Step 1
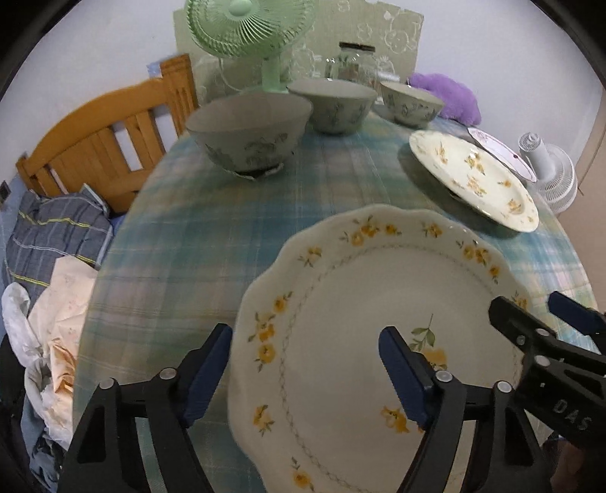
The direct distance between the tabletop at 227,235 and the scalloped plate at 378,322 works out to 13.6 cm.
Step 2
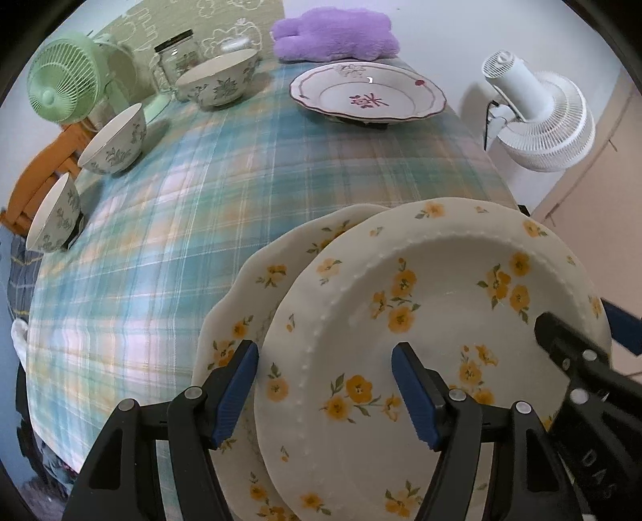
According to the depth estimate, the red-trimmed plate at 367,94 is 24.6 cm from the camera.
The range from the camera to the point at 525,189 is 79.5 cm.
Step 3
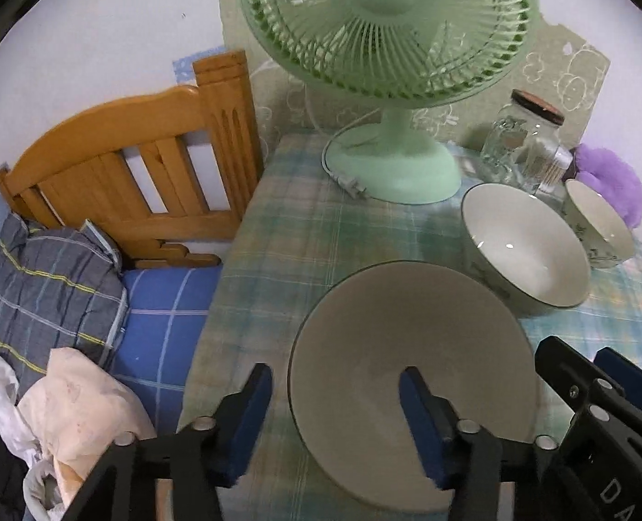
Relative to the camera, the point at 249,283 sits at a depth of 23.2 cm.
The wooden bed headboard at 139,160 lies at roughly 46.5 cm from the camera.
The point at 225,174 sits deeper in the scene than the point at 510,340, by 33.5 cm.
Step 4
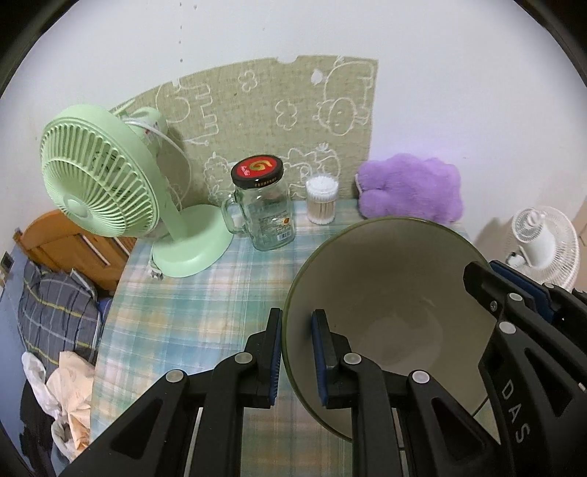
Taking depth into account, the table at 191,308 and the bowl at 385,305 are 29.3 cm apart.
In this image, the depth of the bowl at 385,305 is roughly 14.0 cm.
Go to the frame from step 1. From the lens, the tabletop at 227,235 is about 18.7 cm away.
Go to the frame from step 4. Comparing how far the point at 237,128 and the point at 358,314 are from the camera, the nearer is the point at 358,314.
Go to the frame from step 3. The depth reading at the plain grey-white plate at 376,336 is 14.8 cm.
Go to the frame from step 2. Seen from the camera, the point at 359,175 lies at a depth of 19.7 cm.
